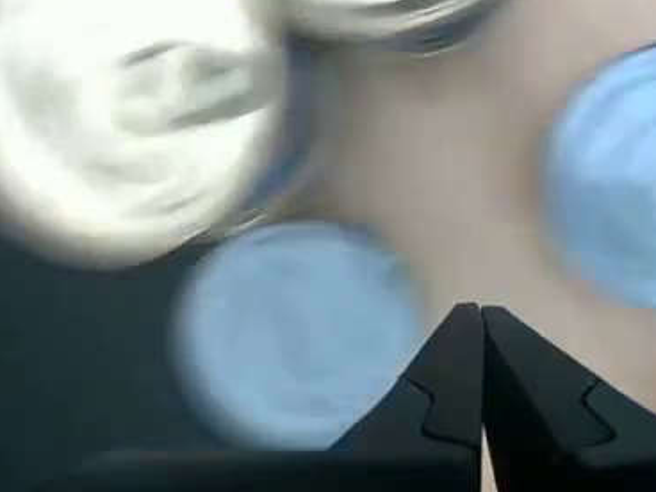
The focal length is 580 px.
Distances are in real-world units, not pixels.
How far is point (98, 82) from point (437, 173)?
4.48 inches

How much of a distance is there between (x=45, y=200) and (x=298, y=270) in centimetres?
7.6

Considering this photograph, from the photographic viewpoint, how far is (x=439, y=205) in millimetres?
213

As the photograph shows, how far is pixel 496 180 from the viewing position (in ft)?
0.676

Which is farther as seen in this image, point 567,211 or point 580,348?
point 580,348

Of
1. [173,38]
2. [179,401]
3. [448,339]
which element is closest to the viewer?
[448,339]

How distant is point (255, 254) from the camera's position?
0.202 m

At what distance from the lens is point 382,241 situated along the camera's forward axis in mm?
221

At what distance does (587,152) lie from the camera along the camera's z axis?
16.8 cm

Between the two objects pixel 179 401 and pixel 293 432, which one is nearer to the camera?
pixel 293 432

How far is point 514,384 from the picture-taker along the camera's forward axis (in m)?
0.073

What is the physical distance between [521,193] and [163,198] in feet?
0.403

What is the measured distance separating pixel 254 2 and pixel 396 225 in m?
0.105

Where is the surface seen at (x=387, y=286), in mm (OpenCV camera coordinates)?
(21, 14, 196)

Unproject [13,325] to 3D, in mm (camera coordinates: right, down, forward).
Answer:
(-161, 41, 332)

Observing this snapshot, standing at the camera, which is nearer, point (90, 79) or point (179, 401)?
point (90, 79)

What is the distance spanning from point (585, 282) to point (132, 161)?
0.157 meters

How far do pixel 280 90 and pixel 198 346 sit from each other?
109 millimetres

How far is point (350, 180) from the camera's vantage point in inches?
8.66

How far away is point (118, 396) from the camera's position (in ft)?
1.065

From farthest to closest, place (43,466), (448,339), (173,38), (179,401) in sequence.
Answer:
(43,466) > (179,401) > (173,38) > (448,339)

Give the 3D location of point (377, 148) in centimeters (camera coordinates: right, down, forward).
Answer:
(1.9, -3.6, 21.5)

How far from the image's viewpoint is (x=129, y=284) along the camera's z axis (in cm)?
31.0
